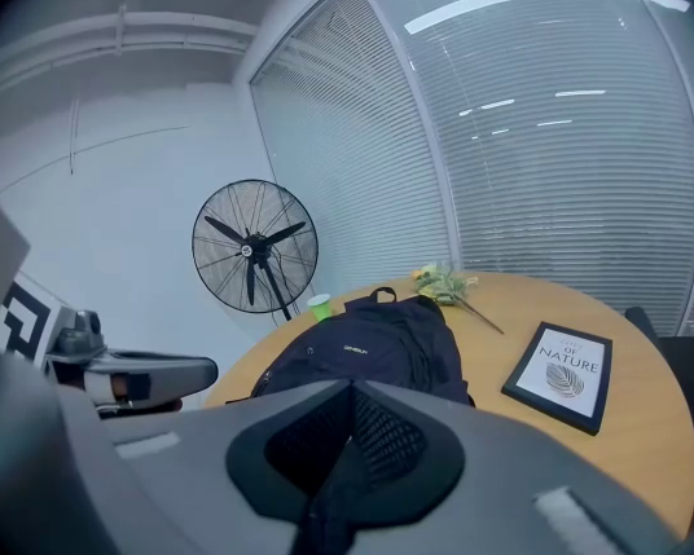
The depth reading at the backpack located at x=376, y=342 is 36.5 centimeters.
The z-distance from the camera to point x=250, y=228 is 103.7 centimeters.
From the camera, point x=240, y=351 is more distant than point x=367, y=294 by 58.0 centimeters.
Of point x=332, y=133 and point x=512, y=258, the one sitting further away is point x=332, y=133.
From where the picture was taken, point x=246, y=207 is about 99.2 centimeters away.
